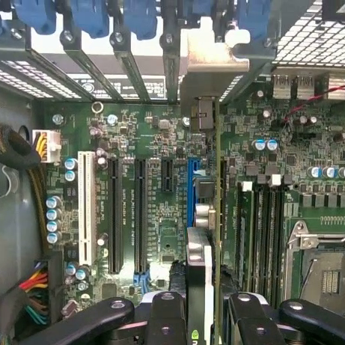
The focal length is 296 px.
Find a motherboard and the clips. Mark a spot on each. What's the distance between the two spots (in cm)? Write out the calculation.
Motherboard: pixel (148, 135), depth ≈ 23.0 cm
Clips: pixel (89, 14), depth ≈ 10.5 cm
Offset across the image ≈ 2.4 cm
Depth offset = 23.0 - 10.5 = 12.5 cm
Total distance = sqrt(offset across the image^2 + depth offset^2) = sqrt(2.4^2 + 12.5^2) = 12.7 cm
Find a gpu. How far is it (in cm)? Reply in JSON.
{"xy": [201, 261], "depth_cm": 13.0}
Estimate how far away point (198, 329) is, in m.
0.128
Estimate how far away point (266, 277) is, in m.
0.239
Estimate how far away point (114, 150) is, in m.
0.230
